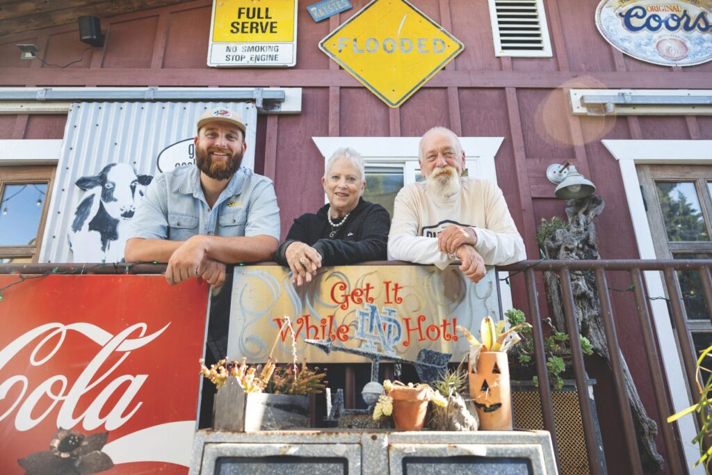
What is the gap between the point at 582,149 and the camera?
490 cm

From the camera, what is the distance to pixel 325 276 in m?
2.46

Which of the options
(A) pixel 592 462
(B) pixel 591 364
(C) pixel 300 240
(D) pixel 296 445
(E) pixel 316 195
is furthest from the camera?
(E) pixel 316 195

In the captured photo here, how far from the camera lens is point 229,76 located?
5184mm

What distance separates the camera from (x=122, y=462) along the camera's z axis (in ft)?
6.78

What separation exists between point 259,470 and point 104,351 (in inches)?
44.2

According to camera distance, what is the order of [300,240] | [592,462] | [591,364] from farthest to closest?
[591,364] > [300,240] > [592,462]

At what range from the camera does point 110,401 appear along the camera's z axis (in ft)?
7.10

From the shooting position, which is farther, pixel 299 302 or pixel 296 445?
pixel 299 302

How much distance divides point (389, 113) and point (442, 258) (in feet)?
9.90

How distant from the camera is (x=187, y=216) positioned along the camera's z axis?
273 cm

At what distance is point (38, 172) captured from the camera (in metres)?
4.95

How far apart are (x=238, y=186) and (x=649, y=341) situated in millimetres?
2328

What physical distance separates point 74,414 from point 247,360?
778 mm

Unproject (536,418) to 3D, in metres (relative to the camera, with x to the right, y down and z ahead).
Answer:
(0.98, 0.99, 2.62)

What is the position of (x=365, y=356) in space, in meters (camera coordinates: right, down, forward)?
(0.04, 0.51, 2.05)

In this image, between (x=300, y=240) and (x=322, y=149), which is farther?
(x=322, y=149)

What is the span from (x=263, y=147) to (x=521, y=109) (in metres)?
2.74

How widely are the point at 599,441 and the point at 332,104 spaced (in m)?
3.89

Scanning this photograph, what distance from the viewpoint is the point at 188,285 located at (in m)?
2.37

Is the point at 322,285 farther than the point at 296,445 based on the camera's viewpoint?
Yes

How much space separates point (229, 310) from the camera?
2.52 meters

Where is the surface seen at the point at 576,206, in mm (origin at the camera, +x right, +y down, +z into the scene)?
(2089, -297, 4570)
